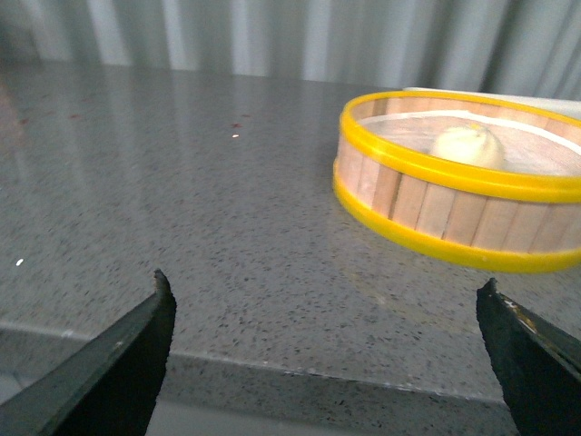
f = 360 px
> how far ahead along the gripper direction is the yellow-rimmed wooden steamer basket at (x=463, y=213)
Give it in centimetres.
11.8 centimetres
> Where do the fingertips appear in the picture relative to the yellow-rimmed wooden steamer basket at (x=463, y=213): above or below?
Below
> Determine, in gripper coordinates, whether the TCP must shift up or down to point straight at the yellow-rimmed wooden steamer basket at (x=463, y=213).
Down
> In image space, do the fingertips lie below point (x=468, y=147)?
Yes
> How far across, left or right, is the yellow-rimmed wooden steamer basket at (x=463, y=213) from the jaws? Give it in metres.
Right: 0.098 metres
